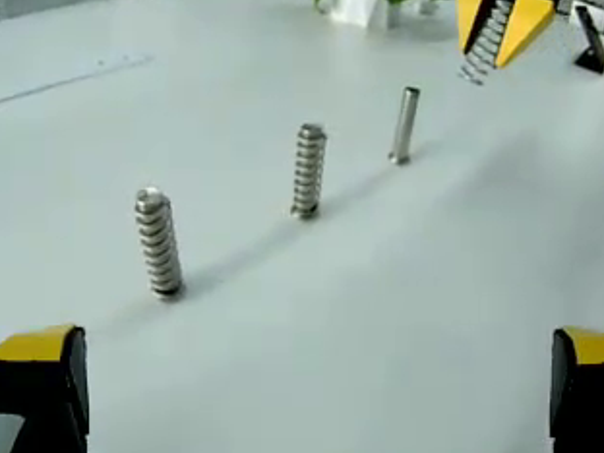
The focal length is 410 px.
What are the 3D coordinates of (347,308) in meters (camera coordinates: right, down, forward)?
(0.022, 0.040, 0.195)

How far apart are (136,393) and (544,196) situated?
0.30 meters

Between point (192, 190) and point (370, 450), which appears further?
point (192, 190)

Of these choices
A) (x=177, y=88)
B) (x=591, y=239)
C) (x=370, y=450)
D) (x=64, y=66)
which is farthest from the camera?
(x=64, y=66)

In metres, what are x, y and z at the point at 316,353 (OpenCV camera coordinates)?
(0.006, 0.056, 0.175)

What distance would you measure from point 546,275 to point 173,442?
0.21 meters

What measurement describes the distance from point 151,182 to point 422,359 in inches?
7.85

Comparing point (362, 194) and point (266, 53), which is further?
point (266, 53)

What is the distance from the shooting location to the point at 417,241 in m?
0.24

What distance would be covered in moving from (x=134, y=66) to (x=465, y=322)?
17.59 inches

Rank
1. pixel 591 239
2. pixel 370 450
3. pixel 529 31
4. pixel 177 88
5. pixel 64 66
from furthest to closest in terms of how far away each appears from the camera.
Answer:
1. pixel 64 66
2. pixel 177 88
3. pixel 591 239
4. pixel 529 31
5. pixel 370 450

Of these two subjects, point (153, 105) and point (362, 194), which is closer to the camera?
point (362, 194)

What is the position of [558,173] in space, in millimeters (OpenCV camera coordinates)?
(224, -38, 307)

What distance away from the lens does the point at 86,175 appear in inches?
10.38

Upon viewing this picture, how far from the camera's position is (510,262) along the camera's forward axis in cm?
22.2

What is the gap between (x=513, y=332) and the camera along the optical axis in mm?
182

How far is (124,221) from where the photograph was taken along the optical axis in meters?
0.23

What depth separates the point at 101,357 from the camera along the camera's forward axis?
0.16m

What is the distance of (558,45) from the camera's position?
799 millimetres

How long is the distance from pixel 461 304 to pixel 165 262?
14.5 cm

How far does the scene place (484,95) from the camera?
1.442ft

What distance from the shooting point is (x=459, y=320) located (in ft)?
0.62
